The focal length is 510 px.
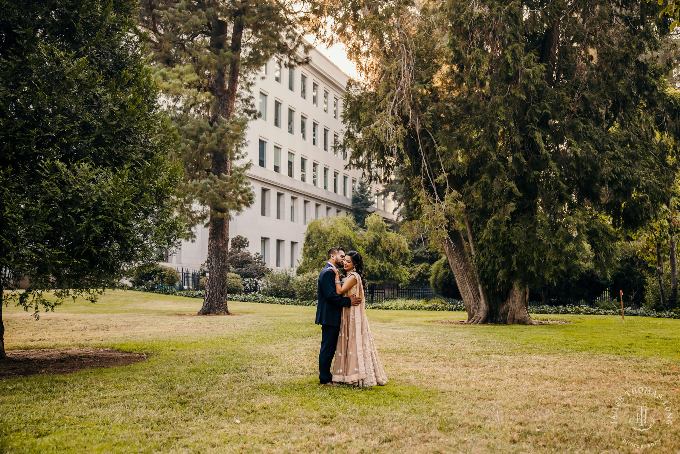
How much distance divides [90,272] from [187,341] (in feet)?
13.8

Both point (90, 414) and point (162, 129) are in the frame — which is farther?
point (162, 129)

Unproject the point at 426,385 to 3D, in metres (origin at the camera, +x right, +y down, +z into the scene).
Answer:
(1.15, 2.09, 6.73)

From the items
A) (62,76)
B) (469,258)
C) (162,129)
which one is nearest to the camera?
(62,76)

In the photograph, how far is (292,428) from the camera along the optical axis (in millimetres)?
4848

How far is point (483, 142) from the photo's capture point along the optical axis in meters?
14.9

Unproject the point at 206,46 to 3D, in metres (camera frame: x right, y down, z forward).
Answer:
(-4.87, -6.57, 18.53)

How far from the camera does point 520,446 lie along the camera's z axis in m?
4.38

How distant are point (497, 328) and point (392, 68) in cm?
855

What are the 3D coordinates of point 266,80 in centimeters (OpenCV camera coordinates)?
(-601, -1189, 4128)

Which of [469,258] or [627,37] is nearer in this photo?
[627,37]

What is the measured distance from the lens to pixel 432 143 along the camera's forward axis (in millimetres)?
17031

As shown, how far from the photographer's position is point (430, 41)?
16.4 metres

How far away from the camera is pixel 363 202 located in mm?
55469

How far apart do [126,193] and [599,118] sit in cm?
1355

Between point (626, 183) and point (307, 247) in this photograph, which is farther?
point (307, 247)

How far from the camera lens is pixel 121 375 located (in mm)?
7184

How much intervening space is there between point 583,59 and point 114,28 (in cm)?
1318

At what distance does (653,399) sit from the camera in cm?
586

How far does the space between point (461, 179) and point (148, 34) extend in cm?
1158

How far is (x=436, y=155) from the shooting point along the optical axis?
55.2 ft

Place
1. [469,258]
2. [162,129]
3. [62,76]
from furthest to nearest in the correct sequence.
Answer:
1. [469,258]
2. [162,129]
3. [62,76]

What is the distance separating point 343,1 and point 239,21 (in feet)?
13.6
